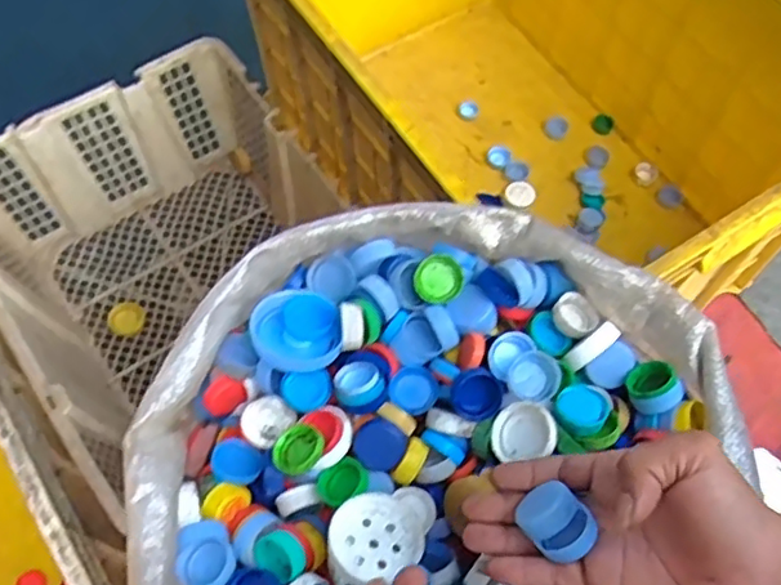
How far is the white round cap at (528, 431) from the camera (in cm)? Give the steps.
Endpoints: (490, 432), (558, 432)
Actual size ≈ 4.2 cm
Size in the image = 558 − 490 = 68 px
Focal length ≈ 720 px
Depth = focal length × actual size ÷ size in the image = 720 × 4.2 ÷ 68 = 44.5 cm
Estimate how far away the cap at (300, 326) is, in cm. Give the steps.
Endpoints: (248, 332), (341, 332)
Actual size ≈ 6.0 cm
Size in the image = 341 − 248 = 93 px
Depth = focal length × actual size ÷ size in the image = 720 × 6.0 ÷ 93 = 46.5 cm
